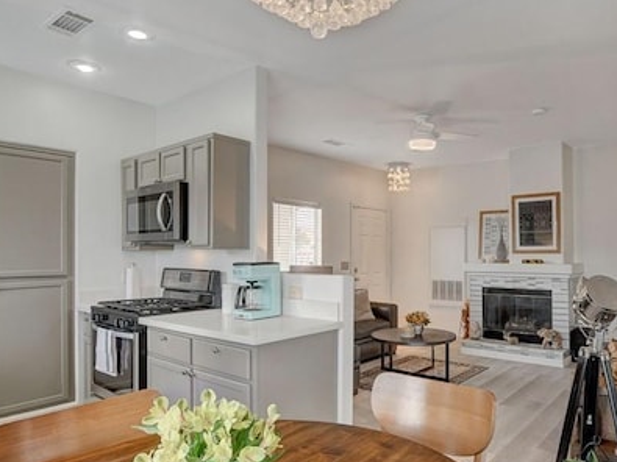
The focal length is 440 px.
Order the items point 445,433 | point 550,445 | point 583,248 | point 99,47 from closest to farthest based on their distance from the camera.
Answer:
point 445,433, point 550,445, point 99,47, point 583,248

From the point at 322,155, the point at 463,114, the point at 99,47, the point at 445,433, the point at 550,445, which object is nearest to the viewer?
the point at 445,433

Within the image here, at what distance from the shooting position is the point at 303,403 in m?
2.52

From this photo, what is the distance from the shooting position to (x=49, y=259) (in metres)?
3.83

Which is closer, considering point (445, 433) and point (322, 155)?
point (445, 433)

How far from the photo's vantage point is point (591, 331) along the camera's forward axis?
2.21 metres

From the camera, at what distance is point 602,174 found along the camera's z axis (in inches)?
208

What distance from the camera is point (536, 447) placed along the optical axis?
2785mm

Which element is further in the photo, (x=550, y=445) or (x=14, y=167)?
(x=14, y=167)

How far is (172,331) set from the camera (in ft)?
9.38

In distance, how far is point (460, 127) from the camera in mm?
4846

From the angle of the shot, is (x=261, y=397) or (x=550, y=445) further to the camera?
(x=550, y=445)

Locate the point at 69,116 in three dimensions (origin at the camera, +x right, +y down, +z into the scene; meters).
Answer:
(-1.92, -0.93, 4.00)

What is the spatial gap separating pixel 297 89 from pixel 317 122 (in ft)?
3.33

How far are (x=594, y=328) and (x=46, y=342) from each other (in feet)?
12.9

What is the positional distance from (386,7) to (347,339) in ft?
6.19

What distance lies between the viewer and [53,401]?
3773mm

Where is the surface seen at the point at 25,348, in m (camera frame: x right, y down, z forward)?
(-2.12, 0.92, 3.67)

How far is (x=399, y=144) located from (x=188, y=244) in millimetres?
3288

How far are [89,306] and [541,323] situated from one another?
5030 millimetres

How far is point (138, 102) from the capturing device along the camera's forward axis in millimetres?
4352

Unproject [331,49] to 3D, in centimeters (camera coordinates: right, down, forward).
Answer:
(18, -125, 310)

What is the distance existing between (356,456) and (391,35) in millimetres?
2526
